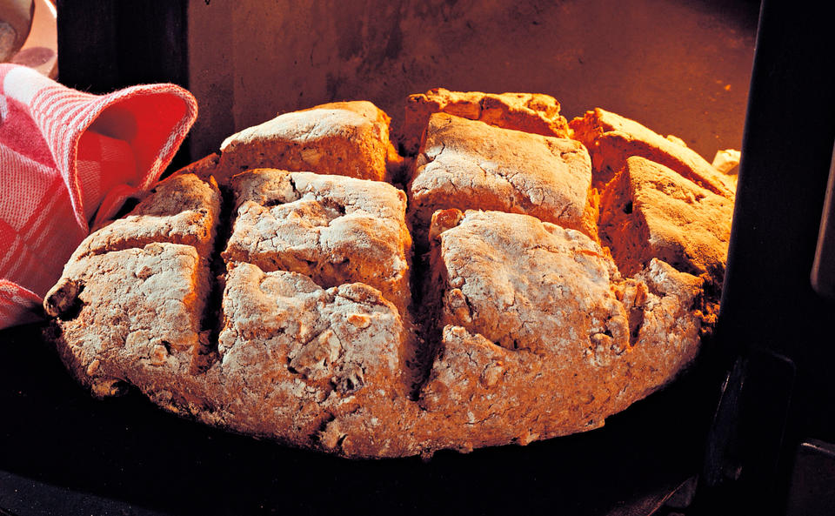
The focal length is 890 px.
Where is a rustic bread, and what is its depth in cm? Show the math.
Location: (389, 324)
Edges: (50, 313), (712, 277)
Size in pixels = sqrt((712 - 50)**2 + (313 - 277)**2) = 663 px
Actual size ~ 27.0 cm
Depth = focal length * actual size / size in pixels = 890 * 27.0 / 663 = 36.2 cm
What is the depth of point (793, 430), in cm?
36.5
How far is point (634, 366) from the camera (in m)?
0.366
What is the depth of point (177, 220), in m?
0.385
